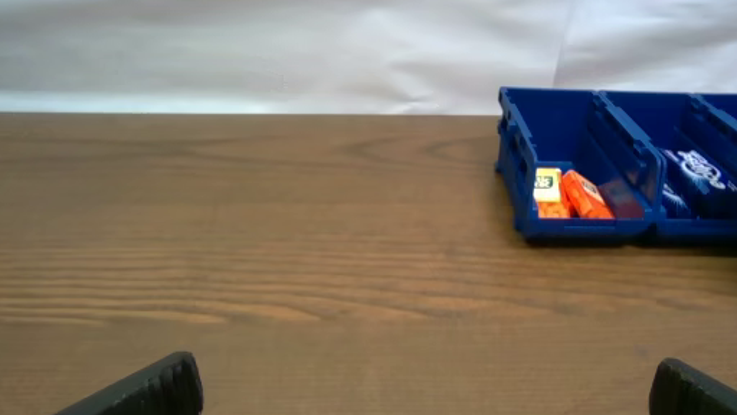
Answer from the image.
the blue-wrapped candy near column 706, row 188 side relative to gripper (left/right) = right
the blue tray near column 596, row 133 distance (gripper tips) = 404 millimeters
end effector approach distance the blue-wrapped candy near column 706, row 188 = 296 millimeters
